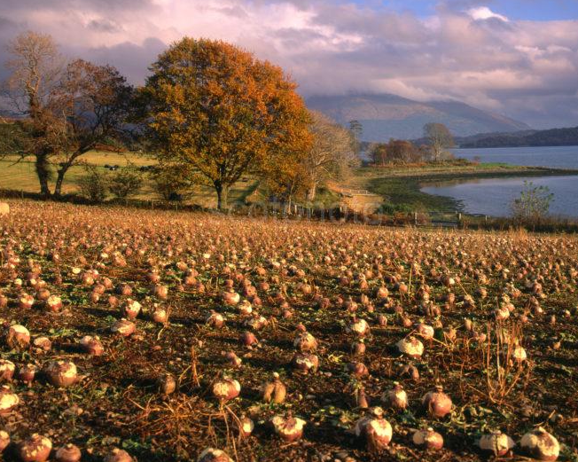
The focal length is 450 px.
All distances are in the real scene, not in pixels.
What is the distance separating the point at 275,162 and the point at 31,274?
94.3 feet

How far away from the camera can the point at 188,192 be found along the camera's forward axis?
4306 cm

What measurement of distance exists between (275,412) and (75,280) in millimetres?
5138

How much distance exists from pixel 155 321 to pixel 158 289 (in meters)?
1.21

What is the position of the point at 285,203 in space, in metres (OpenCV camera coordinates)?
(-0.42, -3.01, 48.34)

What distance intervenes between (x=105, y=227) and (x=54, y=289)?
7.54 meters

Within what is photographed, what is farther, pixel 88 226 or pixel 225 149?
pixel 225 149

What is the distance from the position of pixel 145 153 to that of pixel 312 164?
26825mm

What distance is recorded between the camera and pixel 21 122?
39847mm

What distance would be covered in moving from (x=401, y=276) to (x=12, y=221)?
11983 millimetres

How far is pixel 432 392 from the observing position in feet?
12.3

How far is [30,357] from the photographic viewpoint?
4.45 m

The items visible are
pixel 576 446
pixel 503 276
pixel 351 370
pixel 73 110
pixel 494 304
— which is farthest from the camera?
pixel 73 110

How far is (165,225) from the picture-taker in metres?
15.2

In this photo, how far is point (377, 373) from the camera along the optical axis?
4506 millimetres

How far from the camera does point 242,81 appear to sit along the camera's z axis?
32.9 meters

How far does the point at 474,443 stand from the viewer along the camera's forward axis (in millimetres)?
3336

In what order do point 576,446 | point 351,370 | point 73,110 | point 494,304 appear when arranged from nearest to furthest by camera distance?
point 576,446 → point 351,370 → point 494,304 → point 73,110

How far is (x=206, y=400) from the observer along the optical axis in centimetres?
390

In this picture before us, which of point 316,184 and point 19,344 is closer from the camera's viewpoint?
point 19,344

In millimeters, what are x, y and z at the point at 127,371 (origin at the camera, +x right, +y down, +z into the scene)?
(-1542, 1341, 4333)

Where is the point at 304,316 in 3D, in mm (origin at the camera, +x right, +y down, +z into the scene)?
(216, 1170, 6197)

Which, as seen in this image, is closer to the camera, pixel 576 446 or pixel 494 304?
pixel 576 446
